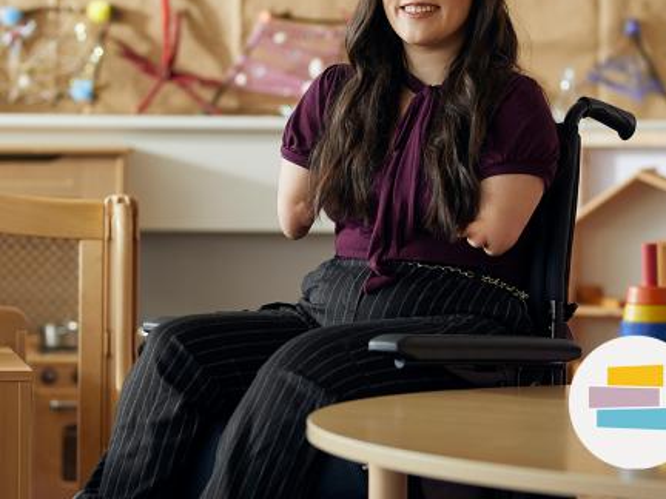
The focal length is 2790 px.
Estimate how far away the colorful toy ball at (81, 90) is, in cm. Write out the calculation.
Opposite edges: (68, 90), (95, 90)
Actual span ≈ 6.4 cm
Apparent span = 95 - 68 = 27 px
Distance from the camera = focal length * actual span / apparent span = 2790 * 6.4 / 27 = 661.3 cm
